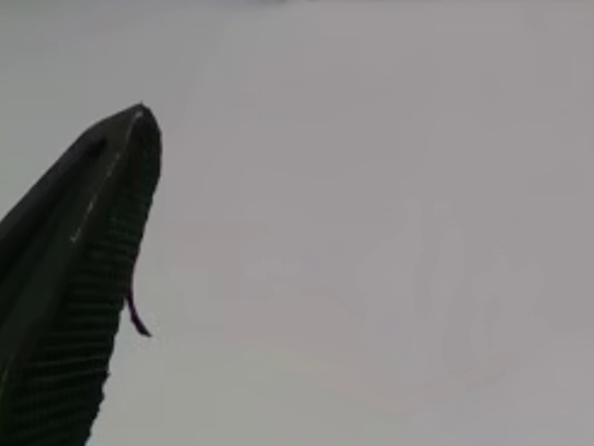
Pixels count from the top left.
Operator: Where along the depth axis is the spot at (47, 144), counting from the camera?
1) 59.2 centimeters
2) 91.9 centimeters
3) 142.9 centimeters
4) 38.1 centimeters
Robot: 4
Operator: Where along the depth axis is the spot at (362, 236), counting from the camera?
1) 16.5 centimeters
2) 31.6 centimeters
Robot: 2
Operator: Where along the depth axis is the spot at (66, 393), counting from the camera?
1) 5.7 centimeters
2) 3.7 centimeters
3) 8.9 centimeters
Robot: 3
Operator: Where along the depth axis is the spot at (498, 161), counting from the camera?
1) 12.5 centimeters
2) 20.7 centimeters
3) 34.1 centimeters
Robot: 3
